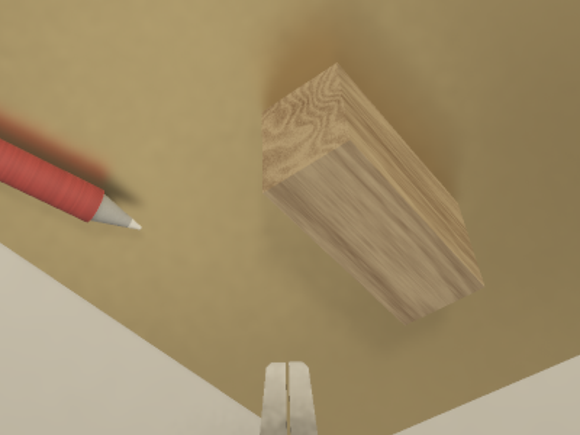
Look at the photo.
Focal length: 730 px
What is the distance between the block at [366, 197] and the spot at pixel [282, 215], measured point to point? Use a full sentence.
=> The segment joining the block at [366, 197] and the spot at pixel [282, 215] has a length of 8.1cm.
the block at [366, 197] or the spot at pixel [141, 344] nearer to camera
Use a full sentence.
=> Between the spot at pixel [141, 344] and the block at [366, 197], the nearer to the camera turns out to be the block at [366, 197].
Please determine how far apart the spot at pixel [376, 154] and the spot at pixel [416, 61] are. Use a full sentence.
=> The segment joining the spot at pixel [376, 154] and the spot at pixel [416, 61] has a length of 4.8cm.
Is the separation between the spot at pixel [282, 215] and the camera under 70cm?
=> yes
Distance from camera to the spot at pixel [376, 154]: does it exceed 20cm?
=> yes
